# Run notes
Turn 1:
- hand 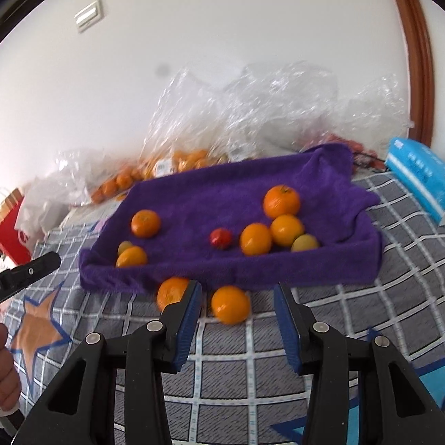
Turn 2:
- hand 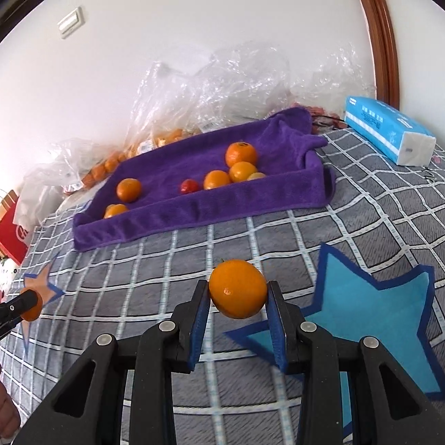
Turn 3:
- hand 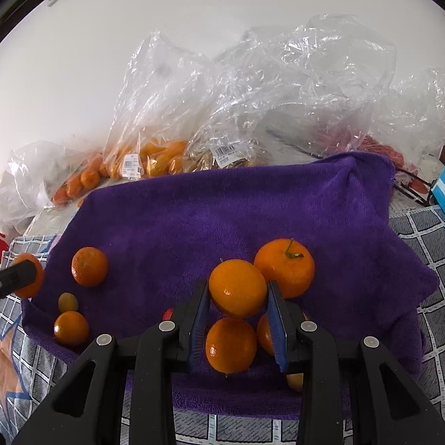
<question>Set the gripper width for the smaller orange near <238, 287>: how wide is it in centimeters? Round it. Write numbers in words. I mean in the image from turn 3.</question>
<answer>three centimetres</answer>
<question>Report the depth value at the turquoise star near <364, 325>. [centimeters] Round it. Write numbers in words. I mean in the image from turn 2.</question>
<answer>eleven centimetres</answer>
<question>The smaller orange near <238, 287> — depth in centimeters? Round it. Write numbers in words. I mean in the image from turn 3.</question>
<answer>ten centimetres</answer>
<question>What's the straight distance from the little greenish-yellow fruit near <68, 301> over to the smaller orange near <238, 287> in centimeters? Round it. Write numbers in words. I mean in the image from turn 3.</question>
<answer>seventeen centimetres</answer>
